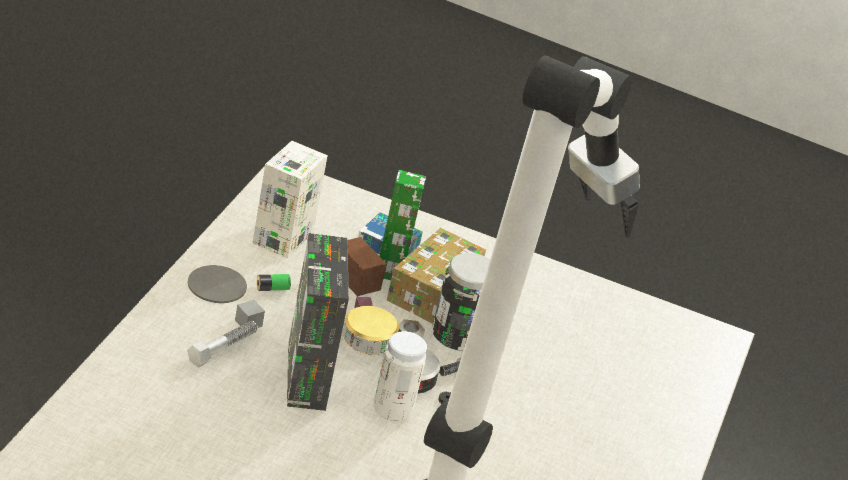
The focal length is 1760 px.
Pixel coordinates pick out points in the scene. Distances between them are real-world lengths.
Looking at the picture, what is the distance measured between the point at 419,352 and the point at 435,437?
21.2 centimetres

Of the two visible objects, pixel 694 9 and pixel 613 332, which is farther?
pixel 694 9

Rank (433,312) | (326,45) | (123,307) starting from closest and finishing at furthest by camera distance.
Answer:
1. (433,312)
2. (123,307)
3. (326,45)

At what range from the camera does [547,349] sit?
2800mm

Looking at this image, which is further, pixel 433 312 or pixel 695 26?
pixel 695 26

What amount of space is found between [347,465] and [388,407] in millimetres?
121

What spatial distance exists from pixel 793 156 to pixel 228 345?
2839mm

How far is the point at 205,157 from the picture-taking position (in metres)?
4.513

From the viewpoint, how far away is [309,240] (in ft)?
8.384

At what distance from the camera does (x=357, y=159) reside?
4.641 metres

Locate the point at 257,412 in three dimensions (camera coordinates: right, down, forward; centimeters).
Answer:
(-24.2, 25.0, 254.8)

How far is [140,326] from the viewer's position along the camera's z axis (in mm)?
2656

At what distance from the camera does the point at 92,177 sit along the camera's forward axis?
4346 mm

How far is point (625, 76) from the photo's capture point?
2374 millimetres

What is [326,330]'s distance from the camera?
2490 mm

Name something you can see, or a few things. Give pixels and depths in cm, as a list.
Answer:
- bolt (218,344): 262.0 cm
- box (317,321): 248.0 cm

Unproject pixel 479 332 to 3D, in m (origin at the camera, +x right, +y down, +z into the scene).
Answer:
(0.071, 0.119, 2.252)

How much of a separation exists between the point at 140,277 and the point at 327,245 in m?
1.590
